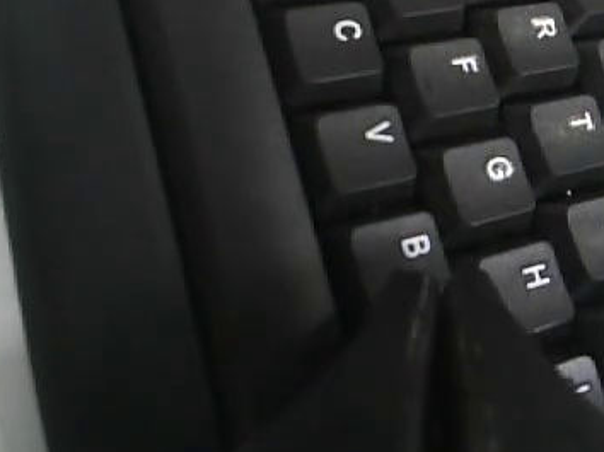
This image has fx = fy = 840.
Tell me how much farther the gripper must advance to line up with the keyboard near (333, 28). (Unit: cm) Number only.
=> 3.6
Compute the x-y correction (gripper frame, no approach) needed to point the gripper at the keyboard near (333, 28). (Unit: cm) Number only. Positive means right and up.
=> (-1.7, 4.2)
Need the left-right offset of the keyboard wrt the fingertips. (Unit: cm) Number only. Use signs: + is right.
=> -1.7
